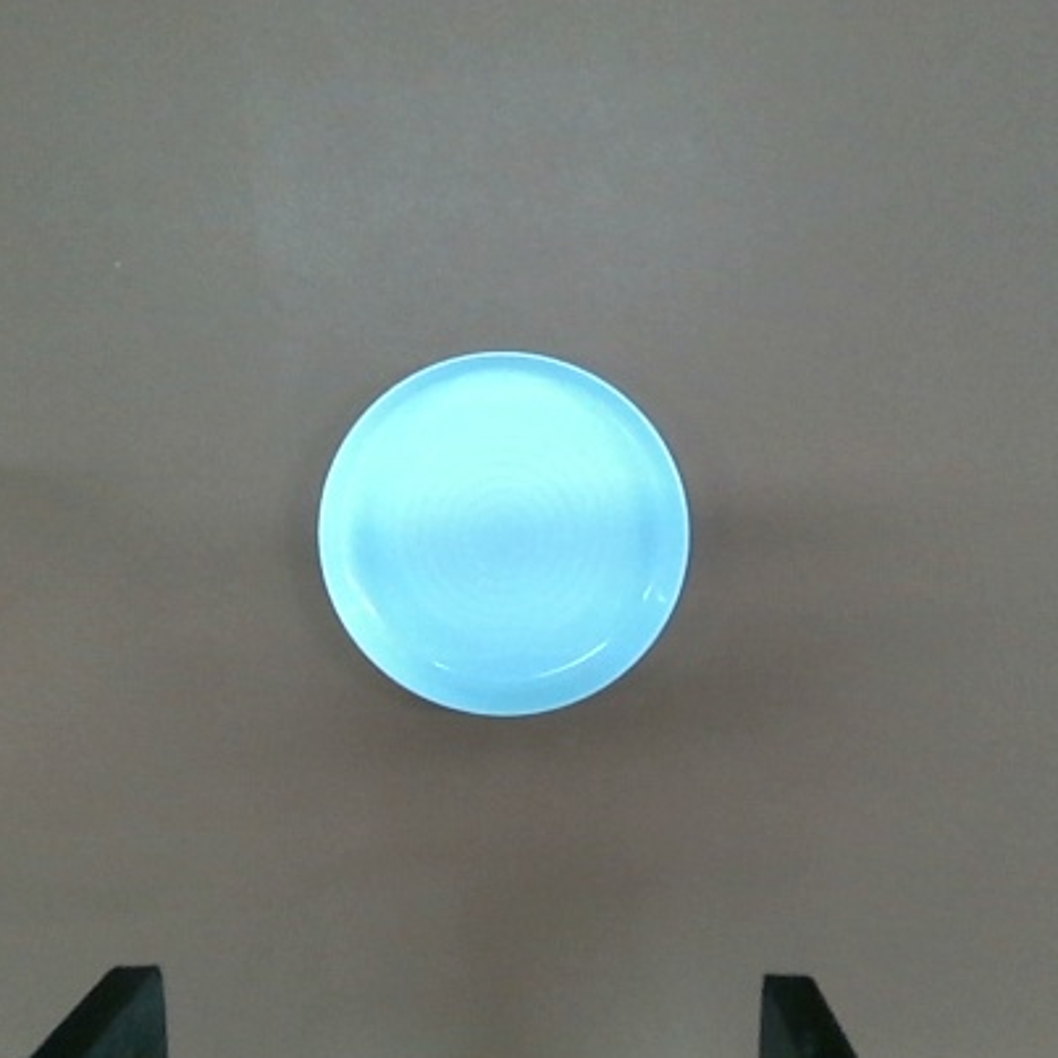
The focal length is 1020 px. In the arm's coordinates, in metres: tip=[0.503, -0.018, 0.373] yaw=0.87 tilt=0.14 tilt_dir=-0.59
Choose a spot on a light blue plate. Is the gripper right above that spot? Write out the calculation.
Light blue plate: at (500, 521)
Going straight down, the gripper lands at: (500, 563)
Offset right in the picture: about 0.000 m
Offset up in the picture: about 0.021 m
Picture right, in the arm's axes = (cos(yaw), sin(yaw)) = (cos(0.87), sin(0.87)) = (0.645, 0.764)
Picture up, in the arm's axes = (-sin(yaw), cos(yaw)) = (-0.764, 0.645)
Move = offset right * picture right + offset up * picture up = 0.000 * (0.645, 0.764) + 0.021 * (-0.764, 0.645) = (-0.016, 0.014) m
New position = tip + move = (0.503, -0.018) + (-0.016, 0.014) = (0.487, -0.004) m
Length of the move = sqrt((-0.016)^2 + 0.014^2) = 0.021 m
Lined up (within 0.02 m)? 0.021 >= 0.02, so no
